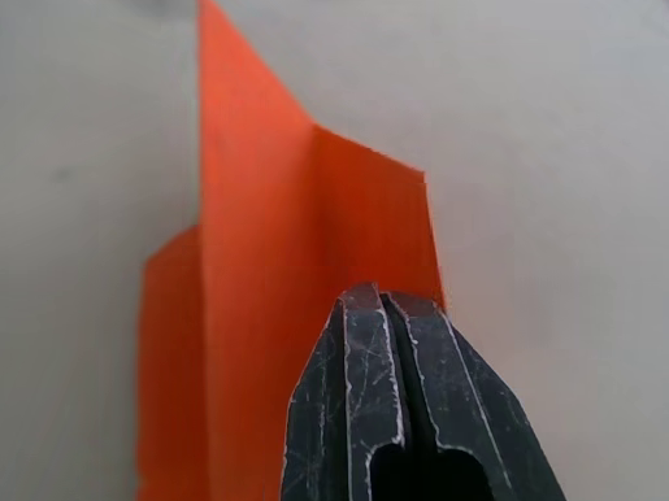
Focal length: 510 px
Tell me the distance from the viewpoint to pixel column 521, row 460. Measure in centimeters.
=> 5.9
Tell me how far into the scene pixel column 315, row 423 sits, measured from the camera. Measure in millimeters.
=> 62
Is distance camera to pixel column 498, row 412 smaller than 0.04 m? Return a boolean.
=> False
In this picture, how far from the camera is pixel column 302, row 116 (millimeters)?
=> 140
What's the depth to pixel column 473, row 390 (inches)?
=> 2.6
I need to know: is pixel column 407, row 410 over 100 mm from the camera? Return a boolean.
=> False
